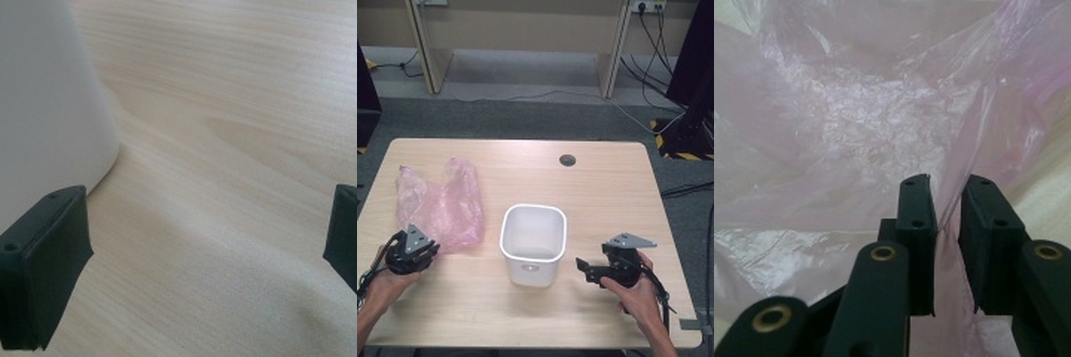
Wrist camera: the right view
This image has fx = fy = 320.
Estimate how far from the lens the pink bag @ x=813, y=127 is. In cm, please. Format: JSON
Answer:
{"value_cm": 18.2}
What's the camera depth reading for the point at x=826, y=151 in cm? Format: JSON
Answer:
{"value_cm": 17.2}
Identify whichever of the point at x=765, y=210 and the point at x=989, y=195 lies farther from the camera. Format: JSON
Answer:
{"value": "point at x=765, y=210"}
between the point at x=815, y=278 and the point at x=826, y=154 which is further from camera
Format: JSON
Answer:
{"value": "point at x=826, y=154"}
